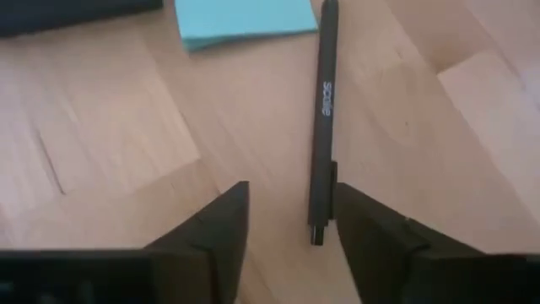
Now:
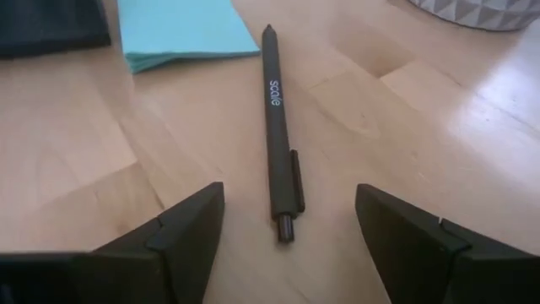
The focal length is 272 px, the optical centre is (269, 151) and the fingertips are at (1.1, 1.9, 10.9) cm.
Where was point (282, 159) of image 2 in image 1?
[323, 169]
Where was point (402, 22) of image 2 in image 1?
out of view
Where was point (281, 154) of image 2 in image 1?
[322, 165]
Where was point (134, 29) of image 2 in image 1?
[189, 5]
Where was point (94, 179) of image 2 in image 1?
[169, 170]
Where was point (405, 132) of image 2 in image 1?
[442, 145]
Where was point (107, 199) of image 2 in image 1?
[181, 191]
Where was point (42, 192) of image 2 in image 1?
[131, 178]
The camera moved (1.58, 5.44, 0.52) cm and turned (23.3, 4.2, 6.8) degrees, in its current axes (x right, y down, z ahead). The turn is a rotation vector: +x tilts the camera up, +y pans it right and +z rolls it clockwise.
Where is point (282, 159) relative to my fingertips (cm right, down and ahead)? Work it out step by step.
Same point in image 1: (323, 169)
Lens distortion: small
Corrected for the turn = (323, 169) rotated by (-23.3, -4.2, -6.8) degrees = (316, 282)
Disparity in y = 282 - 159 = 123 px
Pixels from centre = 282 - 151 = 131 px
Depth = (focal length · move down - pixels from centre · move ahead) / disparity = (272 · 5.44 - 131 · 0.52) / 123 = (1479.68 - 68.12) / 123 = 1411.56 / 123 = 11.5 cm
Right of the camera = (x - centre x) · depth / focal length = (282 - 269) · 11.5 / 272 = 0.5 cm
Down from the camera = (y - centre y) · depth / focal length = (159 - 151) · 11.5 / 272 = 0.3 cm
From the fingertips = (right, down, depth) - fingertips = (0.5, 0.3, 11.5) - (1.1, 1.9, 10.9) = (-0.6, -1.6, 0.6) cm
Would the fingertips close on that exact spot? maybe
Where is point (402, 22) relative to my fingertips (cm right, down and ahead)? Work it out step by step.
Same point in image 1: out of view, so can't triangulate
Depth ≈ 20.3 cm
Right of the camera ≈ 10.0 cm
Down from the camera ≈ -9.8 cm
From the fingertips = (right, down, depth) - fingertips = (10.0, -9.8, 20.3) - (1.1, 1.9, 10.9) = (8.9, -11.7, 9.4) cm
Would the fingertips close on that exact spot? no
